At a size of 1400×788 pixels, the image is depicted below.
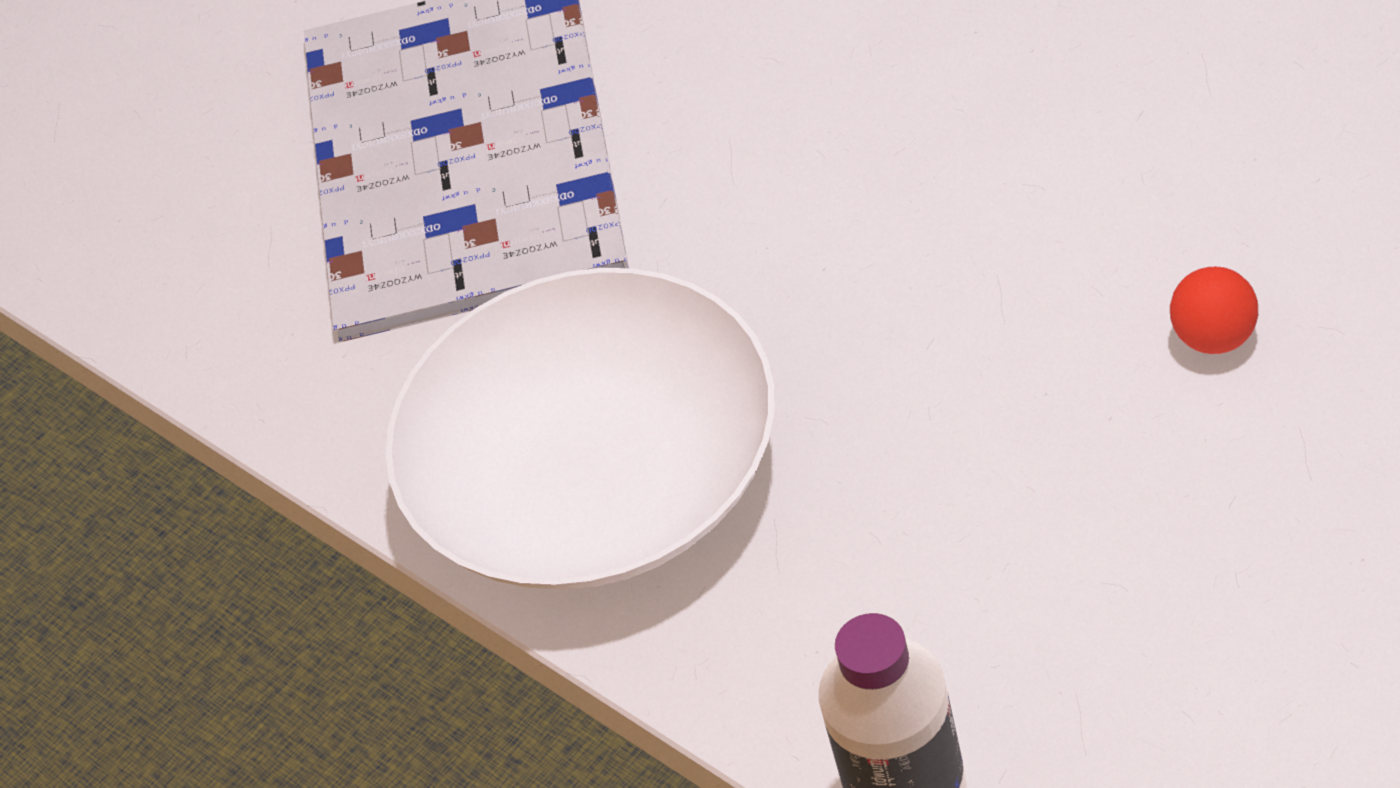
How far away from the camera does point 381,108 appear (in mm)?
1677

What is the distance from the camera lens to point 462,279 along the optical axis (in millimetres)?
1587

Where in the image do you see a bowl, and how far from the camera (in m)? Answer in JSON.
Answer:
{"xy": [581, 428], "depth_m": 1.519}

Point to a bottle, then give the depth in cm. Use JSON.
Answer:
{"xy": [888, 710], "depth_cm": 127.5}

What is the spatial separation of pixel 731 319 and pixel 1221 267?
24.0 centimetres

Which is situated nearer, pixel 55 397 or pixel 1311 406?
pixel 1311 406

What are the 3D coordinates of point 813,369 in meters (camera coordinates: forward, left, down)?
(1.521, -0.057, -0.012)

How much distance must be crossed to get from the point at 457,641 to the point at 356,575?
4.44 inches

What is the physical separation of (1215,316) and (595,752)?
0.92m

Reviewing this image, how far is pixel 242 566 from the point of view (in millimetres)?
2426

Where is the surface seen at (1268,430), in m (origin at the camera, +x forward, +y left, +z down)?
(1.447, -0.272, 0.017)

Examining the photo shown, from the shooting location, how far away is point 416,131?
166.1cm

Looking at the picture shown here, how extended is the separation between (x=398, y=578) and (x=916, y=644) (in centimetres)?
31.5

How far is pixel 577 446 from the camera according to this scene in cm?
151.3

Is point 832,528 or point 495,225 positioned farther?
point 495,225

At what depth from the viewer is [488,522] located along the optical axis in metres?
1.49

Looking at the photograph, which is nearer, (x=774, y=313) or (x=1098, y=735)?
(x=1098, y=735)

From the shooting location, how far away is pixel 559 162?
1627mm

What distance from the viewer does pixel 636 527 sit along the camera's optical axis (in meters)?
1.47
